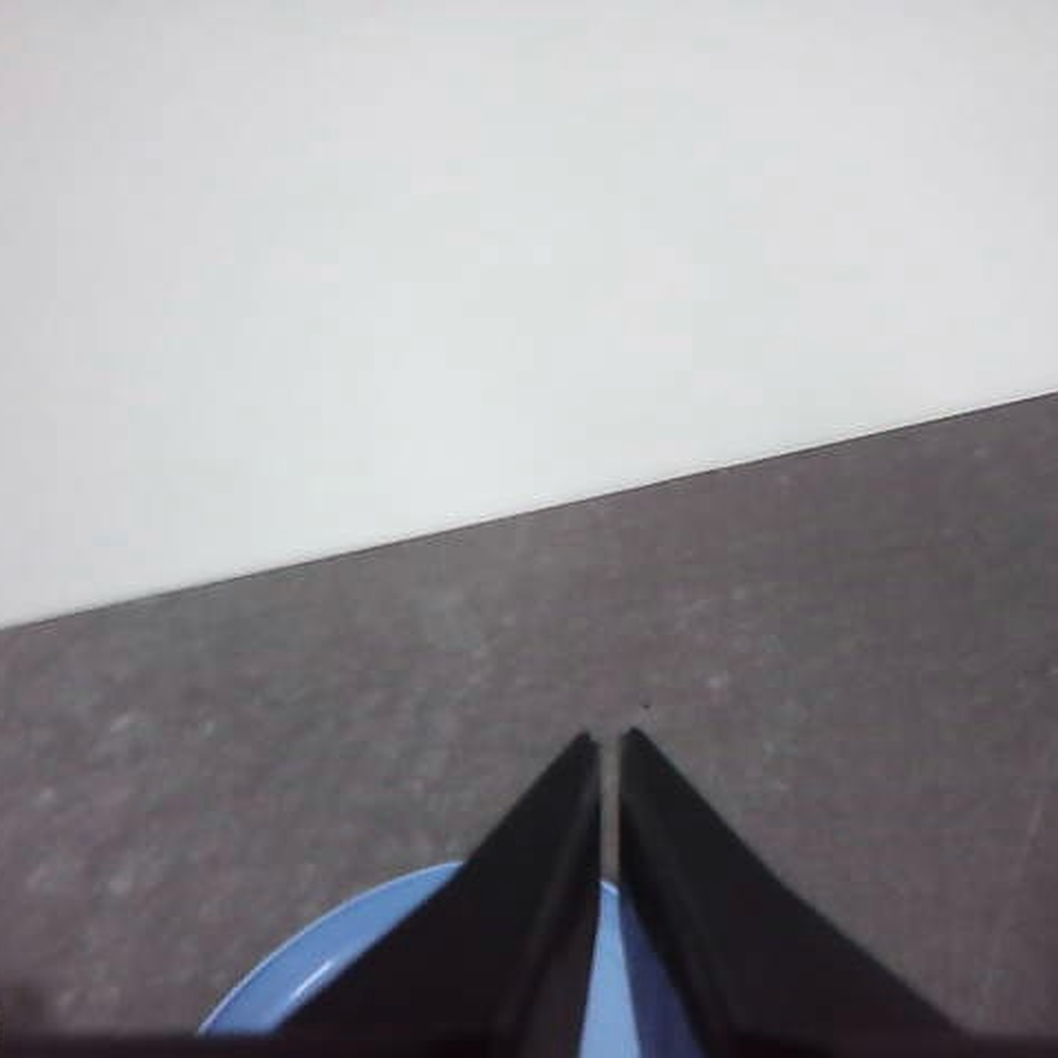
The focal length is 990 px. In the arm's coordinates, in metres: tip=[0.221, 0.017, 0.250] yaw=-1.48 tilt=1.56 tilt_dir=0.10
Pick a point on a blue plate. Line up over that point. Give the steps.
Blue plate: at (325, 951)
Where the gripper would land: below the image
Gap right in the image ≈ -0.185 m
Gap up in the image ≈ 0.211 m
Image right, in the arm's axes = (cos(yaw), sin(yaw)) = (cos(-1.48), sin(-1.48)) = (0.091, -0.996)
Image up, in the arm's axes = (-sin(yaw), cos(yaw)) = (0.996, 0.091)
Move = gap right * image right + gap up * image up = -0.185 * (0.091, -0.996) + 0.211 * (0.996, 0.091) = (0.193, 0.203) m
New position = tip + move = (0.221, 0.017) + (0.193, 0.203) = (0.414, 0.220) m
Distance to move = sqrt(0.193^2 + 0.203^2) = 0.280 m
Already lined up (within 0.02 m)? 0.280 >= 0.02, so no
